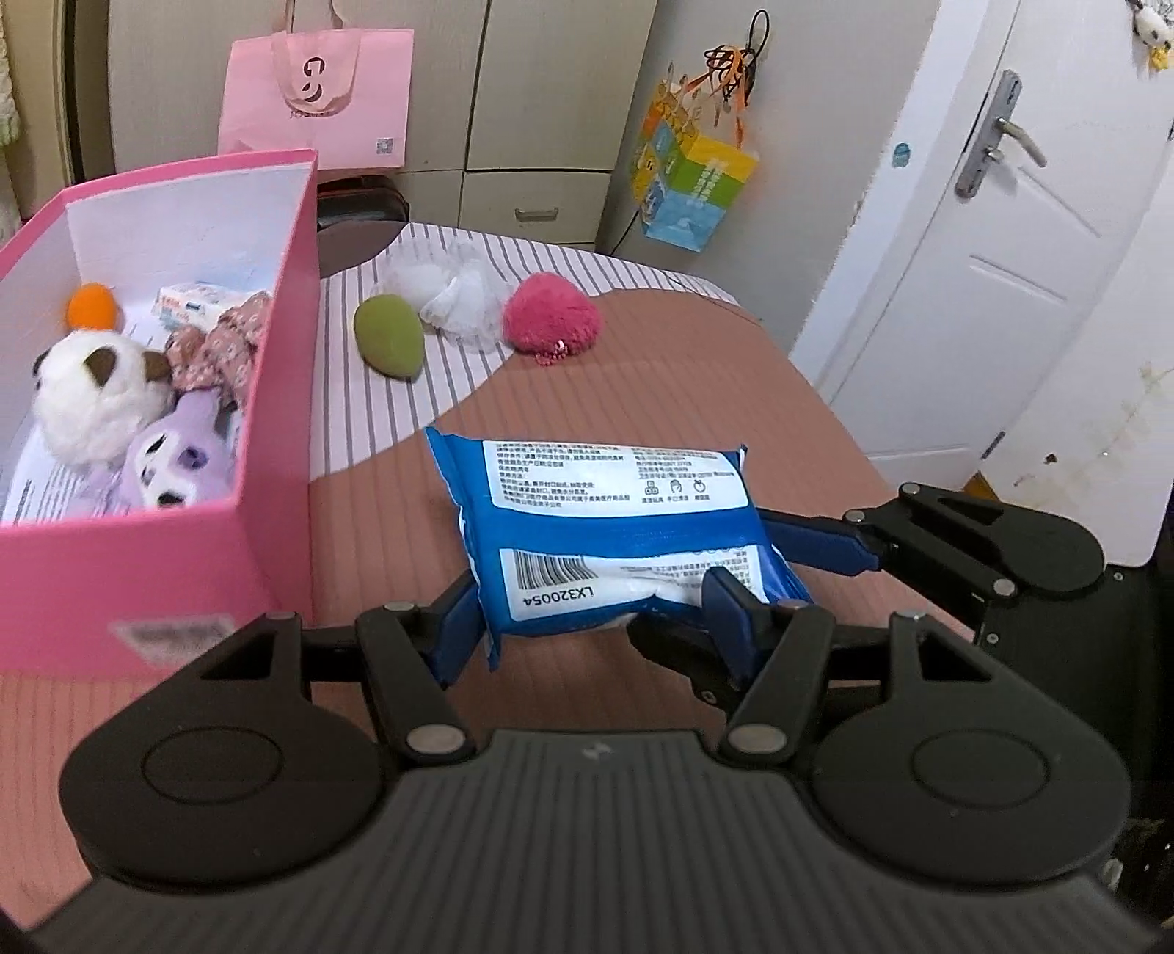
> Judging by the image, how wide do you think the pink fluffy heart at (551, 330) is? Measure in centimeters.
Best guess: 6.1 centimeters.
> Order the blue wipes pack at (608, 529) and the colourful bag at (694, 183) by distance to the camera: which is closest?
The blue wipes pack is the nearer one.
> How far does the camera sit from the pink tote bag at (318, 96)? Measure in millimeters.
Depth: 643 millimeters.
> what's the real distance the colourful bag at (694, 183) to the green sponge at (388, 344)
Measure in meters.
About 0.619 meters.
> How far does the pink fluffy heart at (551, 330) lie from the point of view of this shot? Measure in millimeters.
Around 338 millimeters.
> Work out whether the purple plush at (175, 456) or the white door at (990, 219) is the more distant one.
the white door
